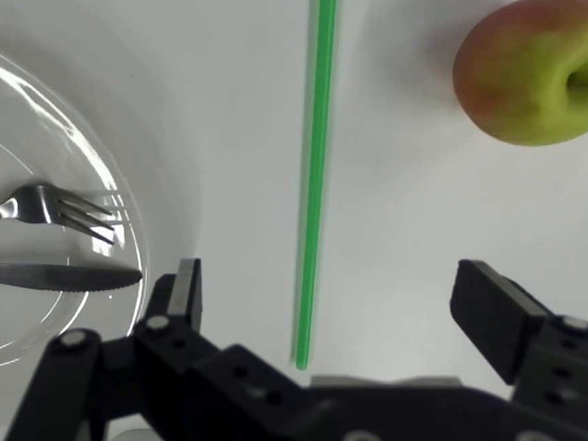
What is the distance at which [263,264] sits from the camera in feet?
0.953

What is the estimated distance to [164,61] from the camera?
22.6 cm

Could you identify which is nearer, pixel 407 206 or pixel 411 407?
pixel 411 407

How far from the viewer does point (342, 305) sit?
318mm

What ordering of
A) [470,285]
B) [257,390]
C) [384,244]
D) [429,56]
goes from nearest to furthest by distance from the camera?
[257,390] → [470,285] → [429,56] → [384,244]

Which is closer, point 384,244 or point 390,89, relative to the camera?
point 390,89

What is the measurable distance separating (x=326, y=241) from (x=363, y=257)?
28mm

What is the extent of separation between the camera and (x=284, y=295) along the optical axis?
30.5cm

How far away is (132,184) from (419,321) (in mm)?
218

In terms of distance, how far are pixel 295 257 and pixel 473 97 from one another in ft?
0.434

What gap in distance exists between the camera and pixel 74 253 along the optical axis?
24.5cm

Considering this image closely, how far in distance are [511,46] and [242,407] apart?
0.194 m

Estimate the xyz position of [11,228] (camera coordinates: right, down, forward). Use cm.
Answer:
(-15.4, 0.4, 23.6)

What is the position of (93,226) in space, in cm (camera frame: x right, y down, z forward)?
(-10.7, 0.3, 23.5)

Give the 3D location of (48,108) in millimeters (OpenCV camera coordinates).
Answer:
(-116, -53, 205)

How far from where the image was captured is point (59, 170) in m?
0.222

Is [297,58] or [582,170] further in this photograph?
[582,170]

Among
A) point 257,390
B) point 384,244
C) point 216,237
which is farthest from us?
point 384,244

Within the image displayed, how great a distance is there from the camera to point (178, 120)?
0.240 m

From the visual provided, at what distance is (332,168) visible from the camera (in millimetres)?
271

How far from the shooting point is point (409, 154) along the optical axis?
10.94 inches

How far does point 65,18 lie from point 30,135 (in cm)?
5.9

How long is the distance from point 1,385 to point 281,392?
273mm
